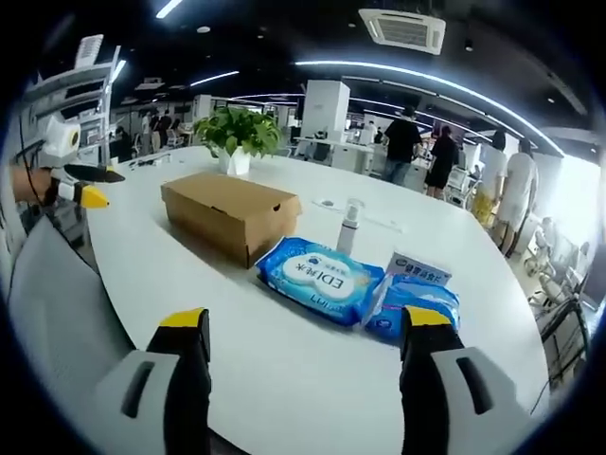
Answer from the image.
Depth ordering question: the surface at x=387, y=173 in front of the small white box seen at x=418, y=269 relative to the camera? Nope.
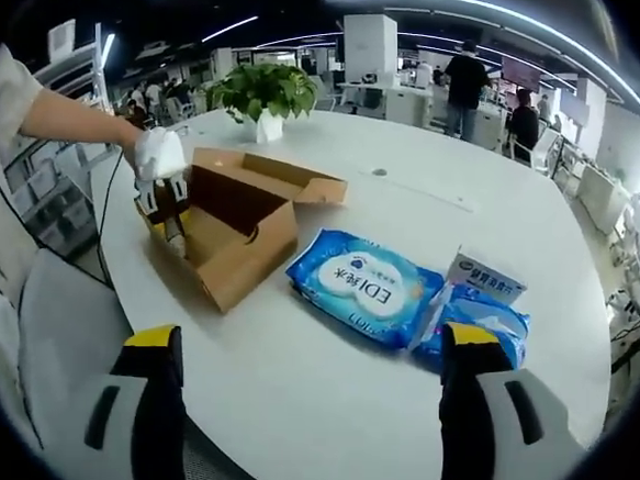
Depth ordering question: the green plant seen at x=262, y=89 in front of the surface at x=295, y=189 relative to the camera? Nope.
